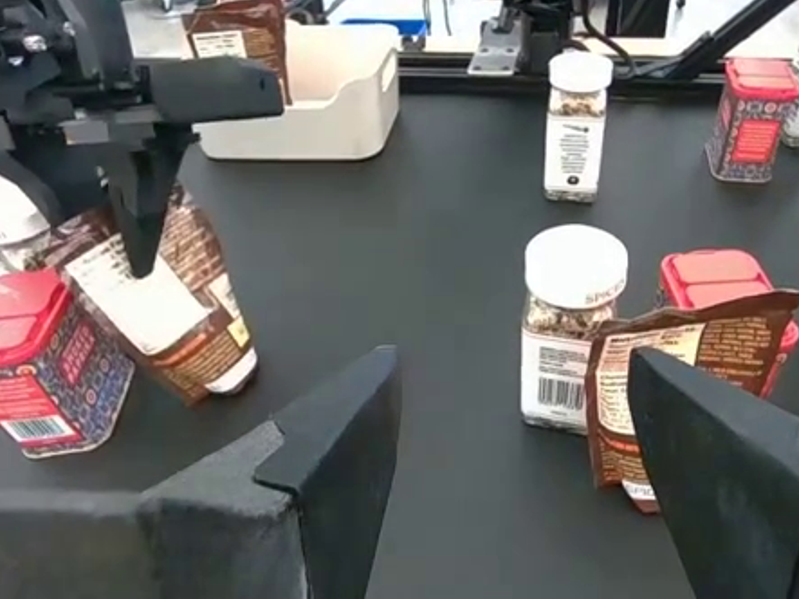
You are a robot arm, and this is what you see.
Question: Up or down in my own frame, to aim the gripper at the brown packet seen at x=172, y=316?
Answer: down

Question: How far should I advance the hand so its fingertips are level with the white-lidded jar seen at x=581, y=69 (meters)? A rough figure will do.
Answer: 0.35

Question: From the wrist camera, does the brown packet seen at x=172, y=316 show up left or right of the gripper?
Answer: left

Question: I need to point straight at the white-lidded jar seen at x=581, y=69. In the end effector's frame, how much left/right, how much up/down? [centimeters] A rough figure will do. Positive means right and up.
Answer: 8, 5

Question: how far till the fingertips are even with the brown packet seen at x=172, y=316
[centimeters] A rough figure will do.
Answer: 18

